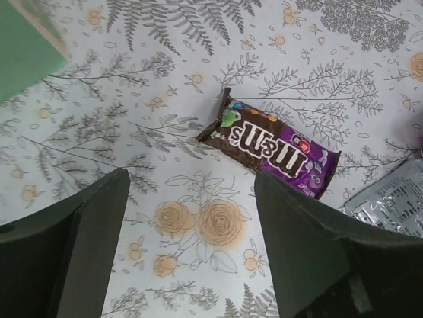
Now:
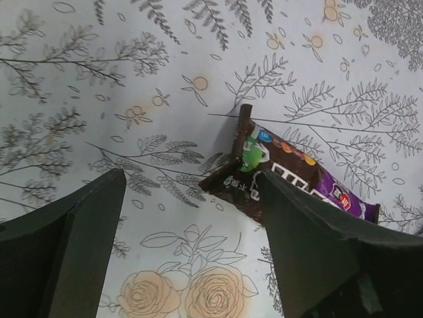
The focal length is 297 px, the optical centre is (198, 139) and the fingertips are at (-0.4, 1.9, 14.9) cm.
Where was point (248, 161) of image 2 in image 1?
[226, 120]
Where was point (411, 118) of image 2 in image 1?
[369, 86]
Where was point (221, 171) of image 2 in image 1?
[208, 129]
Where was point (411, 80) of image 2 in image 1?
[366, 57]
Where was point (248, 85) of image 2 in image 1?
[230, 76]
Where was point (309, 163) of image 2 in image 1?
[271, 120]
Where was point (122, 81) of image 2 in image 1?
[147, 83]
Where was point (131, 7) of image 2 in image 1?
[149, 38]
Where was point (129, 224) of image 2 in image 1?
[158, 171]
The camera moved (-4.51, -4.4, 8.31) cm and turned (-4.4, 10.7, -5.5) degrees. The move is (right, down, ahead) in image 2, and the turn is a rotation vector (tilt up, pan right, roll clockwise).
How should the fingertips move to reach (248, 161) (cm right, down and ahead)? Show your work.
In image 1: (226, 120)
Lens distortion: small
Without the rotation = (226, 120) rotated by (4.4, -10.7, 5.5) degrees = (173, 97)
Disparity in x = 173 - 248 = -75 px
Pixels from centre = 173 - 198 = -25 px
Depth = (focal length · move right - pixels from centre · move ahead) / disparity = (297 · (-4.51) - (-25) · 8.31) / (-75) = (-1339.47 - (-207.75)) / (-75) = -1131.72 / (-75) = 15.1 cm
Right of the camera = (x - centre x) · depth / focal length = (248 - 198) · 15.1 / 297 = 2.5 cm
Down from the camera = (y - centre y) · depth / focal length = (161 - 139) · 15.1 / 297 = 1.1 cm
Offset = (right, down, depth) - fingertips = (2.5, 1.1, 15.1) - (-0.4, 1.9, 14.9) = (2.9, -0.8, 0.2) cm
Between the fingers? maybe
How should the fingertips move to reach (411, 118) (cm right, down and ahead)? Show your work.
In image 1: (369, 86)
Lens distortion: small
Without the rotation = (369, 86) rotated by (4.4, -10.7, 5.5) degrees = (308, 81)
Disparity in x = 308 - 411 = -103 px
Pixels from centre = 308 - 198 = 110 px
Depth = (focal length · move right - pixels from centre · move ahead) / disparity = (297 · (-4.51) - 110 · 8.31) / (-103) = (-1339.47 - 914.1) / (-103) = -2253.57 / (-103) = 21.9 cm
Right of the camera ≈ 16.0 cm
Down from the camera ≈ -1.6 cm
Offset = (right, down, depth) - fingertips = (16.0, -1.6, 21.9) - (-0.4, 1.9, 14.9) = (16.4, -3.5, 7.0) cm
Between the fingers? no
